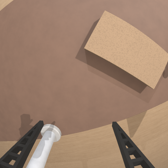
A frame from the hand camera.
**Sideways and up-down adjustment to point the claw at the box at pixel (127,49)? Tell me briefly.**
Shift 13.2 centimeters right and 10.2 centimeters up.

